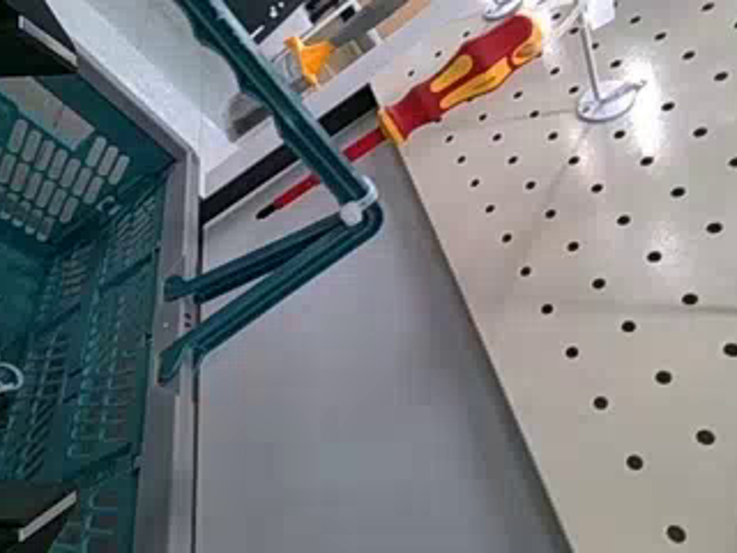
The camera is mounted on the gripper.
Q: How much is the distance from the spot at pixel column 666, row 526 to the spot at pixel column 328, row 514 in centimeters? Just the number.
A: 18.8
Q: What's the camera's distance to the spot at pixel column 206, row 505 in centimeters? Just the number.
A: 36.9
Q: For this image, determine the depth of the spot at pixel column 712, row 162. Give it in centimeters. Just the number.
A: 27.4
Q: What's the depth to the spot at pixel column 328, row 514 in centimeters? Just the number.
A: 31.4
